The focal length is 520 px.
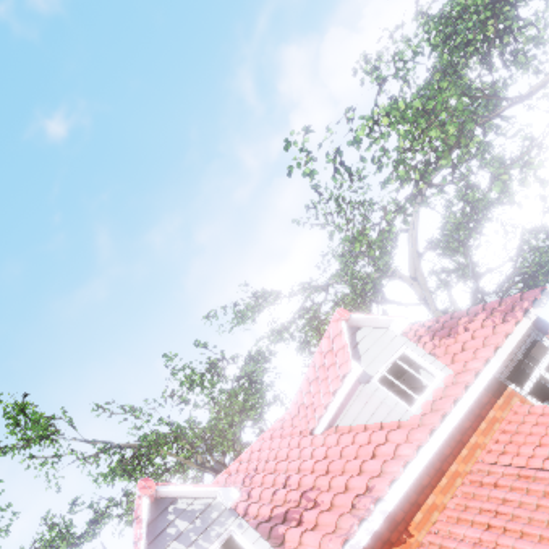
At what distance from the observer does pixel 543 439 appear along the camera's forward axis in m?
10.5

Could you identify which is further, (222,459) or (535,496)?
(222,459)

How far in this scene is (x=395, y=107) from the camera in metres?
9.71

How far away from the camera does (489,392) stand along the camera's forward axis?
39.4ft

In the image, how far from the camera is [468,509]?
31.5ft

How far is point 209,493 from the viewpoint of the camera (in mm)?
8640

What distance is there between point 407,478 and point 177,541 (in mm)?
4272

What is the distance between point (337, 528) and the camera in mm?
8731

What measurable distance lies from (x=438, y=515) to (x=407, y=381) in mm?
3931

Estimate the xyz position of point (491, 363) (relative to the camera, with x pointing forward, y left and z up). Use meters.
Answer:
(11.78, -4.65, -2.03)

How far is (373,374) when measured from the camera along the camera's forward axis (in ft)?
38.1

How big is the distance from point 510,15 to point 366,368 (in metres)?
11.0

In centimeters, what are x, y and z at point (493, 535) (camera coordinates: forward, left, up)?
(872, -365, -444)

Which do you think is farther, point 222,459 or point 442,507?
point 222,459

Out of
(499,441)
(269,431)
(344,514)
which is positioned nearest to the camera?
(344,514)

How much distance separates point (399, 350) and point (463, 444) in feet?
8.11

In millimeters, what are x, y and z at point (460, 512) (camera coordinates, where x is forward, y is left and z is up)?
(9477, -3383, -4412)

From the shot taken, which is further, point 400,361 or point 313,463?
point 400,361

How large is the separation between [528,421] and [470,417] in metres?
1.11

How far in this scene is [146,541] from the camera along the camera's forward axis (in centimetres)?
800

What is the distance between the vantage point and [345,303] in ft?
71.2

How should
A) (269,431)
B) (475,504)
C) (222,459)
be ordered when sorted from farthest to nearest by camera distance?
(222,459)
(269,431)
(475,504)

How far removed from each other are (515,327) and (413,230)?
10.8 meters
